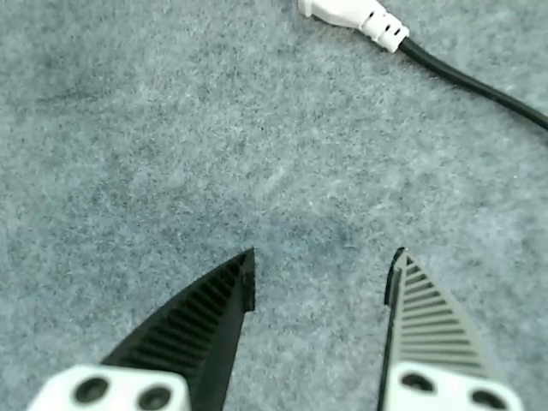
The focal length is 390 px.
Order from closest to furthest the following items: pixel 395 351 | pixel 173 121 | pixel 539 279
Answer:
pixel 395 351 < pixel 539 279 < pixel 173 121

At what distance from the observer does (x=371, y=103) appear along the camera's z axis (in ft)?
0.460

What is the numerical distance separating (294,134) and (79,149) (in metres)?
0.089

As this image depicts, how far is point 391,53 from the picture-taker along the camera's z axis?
140 mm

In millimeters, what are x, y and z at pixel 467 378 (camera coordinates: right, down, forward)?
(37, 33, 74)

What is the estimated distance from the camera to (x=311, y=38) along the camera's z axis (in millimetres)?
145

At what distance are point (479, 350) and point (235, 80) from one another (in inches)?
4.67

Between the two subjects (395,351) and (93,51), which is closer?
(395,351)

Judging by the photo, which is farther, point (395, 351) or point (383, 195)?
point (383, 195)

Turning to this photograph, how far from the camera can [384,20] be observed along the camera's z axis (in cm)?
13.4

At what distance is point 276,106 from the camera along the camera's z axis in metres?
0.146

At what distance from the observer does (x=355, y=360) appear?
0.456ft

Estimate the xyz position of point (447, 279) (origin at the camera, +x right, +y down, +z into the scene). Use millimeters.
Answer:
(60, 26, 135)

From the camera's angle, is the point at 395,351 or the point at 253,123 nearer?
the point at 395,351

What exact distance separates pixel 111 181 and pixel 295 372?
0.103 m

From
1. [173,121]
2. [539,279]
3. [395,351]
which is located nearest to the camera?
[395,351]

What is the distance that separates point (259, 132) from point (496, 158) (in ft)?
0.274

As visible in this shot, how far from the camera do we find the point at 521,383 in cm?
13.0

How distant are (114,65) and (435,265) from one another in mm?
146

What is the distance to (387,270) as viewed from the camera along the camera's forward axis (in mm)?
138

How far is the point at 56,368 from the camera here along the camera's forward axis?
15.8cm

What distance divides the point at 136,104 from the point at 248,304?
0.092 metres

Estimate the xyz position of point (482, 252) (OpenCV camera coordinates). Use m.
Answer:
(0.072, 0.016, 0.133)
